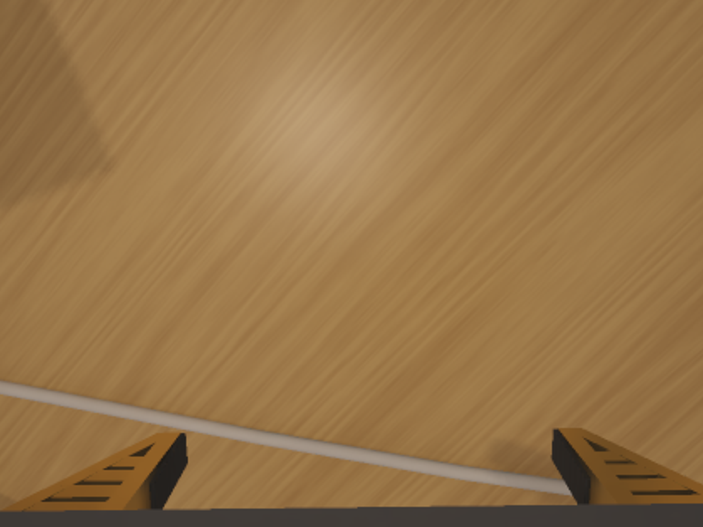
Query: Which one is more in the foreground, the spot at pixel [20, 301] or the spot at pixel [381, 2]?
Result: The spot at pixel [381, 2]
Query: How far does the spot at pixel [458, 289] lie from the point of view of this shot? Give it in centimetres. Round it.
Result: 15 centimetres
Query: Find the distance between the spot at pixel [596, 29] and the camera. Give it in centimetres. Round it.
Result: 13 centimetres
